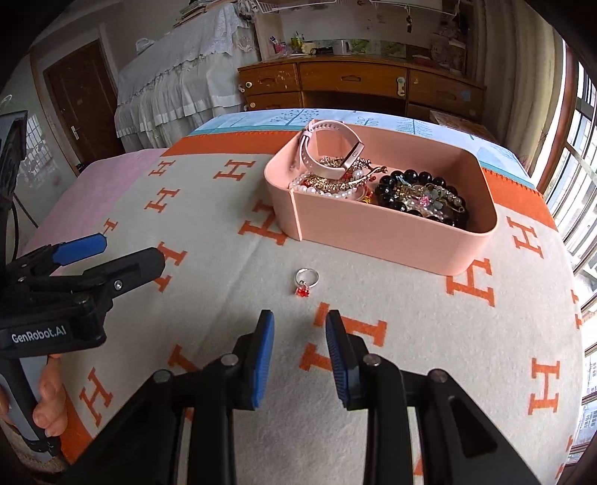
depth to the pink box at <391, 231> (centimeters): 13
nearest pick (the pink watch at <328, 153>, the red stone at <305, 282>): red stone
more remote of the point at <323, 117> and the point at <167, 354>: point at <323, 117>
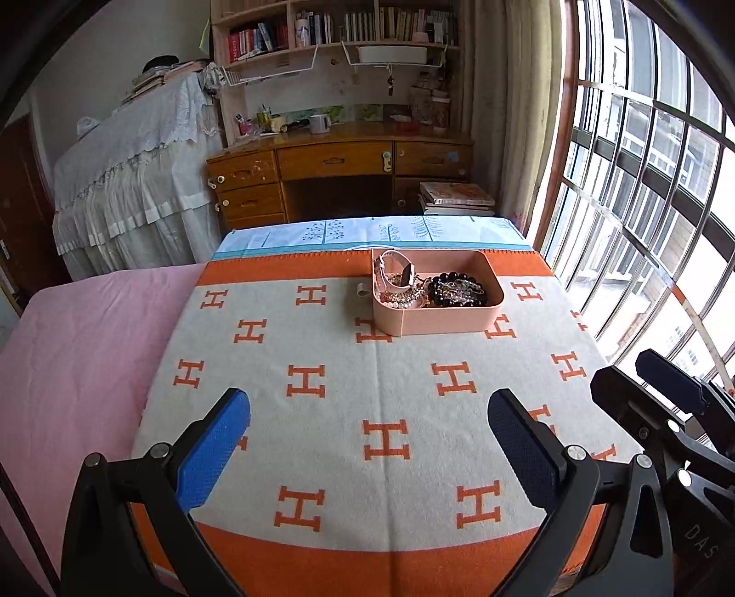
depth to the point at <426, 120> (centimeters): 119
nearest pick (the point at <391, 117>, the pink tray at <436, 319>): pink tray at <436, 319>
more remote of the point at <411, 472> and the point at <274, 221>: point at <274, 221>
